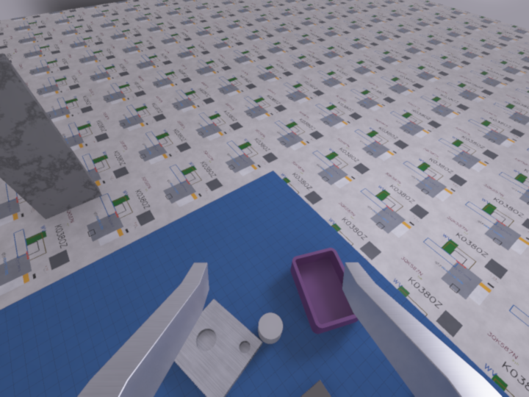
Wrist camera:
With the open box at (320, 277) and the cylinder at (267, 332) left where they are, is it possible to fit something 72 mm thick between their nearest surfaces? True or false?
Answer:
false
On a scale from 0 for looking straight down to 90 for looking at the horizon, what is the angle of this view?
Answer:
roughly 39°
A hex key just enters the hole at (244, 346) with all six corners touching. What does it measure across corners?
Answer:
roughly 15 mm
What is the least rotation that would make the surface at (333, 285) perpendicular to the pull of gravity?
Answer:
roughly 0°
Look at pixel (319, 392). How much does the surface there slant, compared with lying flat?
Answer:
roughly 0°
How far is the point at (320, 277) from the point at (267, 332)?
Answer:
roughly 122 mm
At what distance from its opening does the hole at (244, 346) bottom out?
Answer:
roughly 11 mm
